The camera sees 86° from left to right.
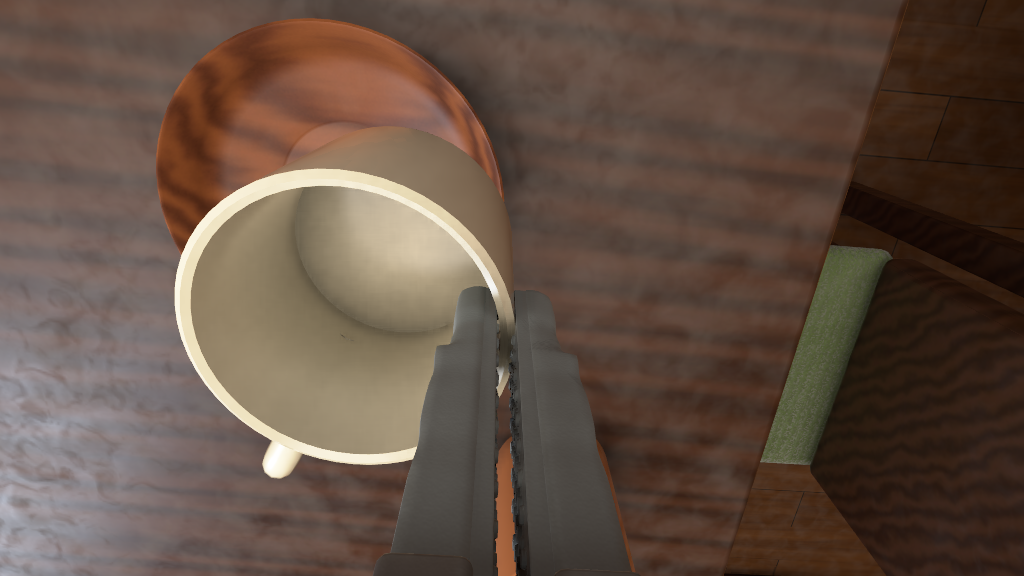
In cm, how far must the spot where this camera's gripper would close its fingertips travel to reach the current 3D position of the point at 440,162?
4.9

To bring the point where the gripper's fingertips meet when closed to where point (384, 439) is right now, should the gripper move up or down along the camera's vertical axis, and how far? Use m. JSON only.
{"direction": "down", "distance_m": 0.039}

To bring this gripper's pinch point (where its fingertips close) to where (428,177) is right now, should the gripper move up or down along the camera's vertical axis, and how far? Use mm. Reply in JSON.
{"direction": "up", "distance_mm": 37}

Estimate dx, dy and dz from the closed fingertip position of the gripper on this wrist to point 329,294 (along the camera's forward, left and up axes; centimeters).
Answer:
(5.2, 7.0, 0.5)

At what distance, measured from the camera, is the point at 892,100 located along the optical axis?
1.219m

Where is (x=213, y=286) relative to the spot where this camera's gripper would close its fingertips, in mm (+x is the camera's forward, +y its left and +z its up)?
(-13, 81, 8)

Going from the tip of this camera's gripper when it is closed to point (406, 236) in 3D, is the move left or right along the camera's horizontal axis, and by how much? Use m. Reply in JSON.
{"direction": "left", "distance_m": 0.037}

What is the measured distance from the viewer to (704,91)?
485mm

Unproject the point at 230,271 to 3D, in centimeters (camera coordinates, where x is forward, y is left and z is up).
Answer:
(16.3, 8.3, 0.5)

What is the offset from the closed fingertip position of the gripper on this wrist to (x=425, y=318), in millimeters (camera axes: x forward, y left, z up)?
(56, 32, -5)

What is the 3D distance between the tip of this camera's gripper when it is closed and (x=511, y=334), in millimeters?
23

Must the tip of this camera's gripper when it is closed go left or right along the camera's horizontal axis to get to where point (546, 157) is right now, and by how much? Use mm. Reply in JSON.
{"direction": "right", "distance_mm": 34}

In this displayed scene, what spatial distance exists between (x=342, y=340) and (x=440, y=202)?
0.098 meters

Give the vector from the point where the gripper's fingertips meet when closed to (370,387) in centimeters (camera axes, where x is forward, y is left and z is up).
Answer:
(2.6, 4.7, -2.7)

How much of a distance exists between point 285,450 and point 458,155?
11.0cm

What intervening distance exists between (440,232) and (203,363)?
0.297ft

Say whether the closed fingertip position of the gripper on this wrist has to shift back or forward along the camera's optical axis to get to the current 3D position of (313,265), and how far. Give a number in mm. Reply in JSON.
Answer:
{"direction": "forward", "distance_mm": 47}

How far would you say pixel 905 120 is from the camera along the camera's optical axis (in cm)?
123.7

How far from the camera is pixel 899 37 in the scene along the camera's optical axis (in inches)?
46.06

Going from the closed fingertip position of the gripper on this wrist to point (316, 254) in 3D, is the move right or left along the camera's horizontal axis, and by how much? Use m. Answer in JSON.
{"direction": "left", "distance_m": 0.073}
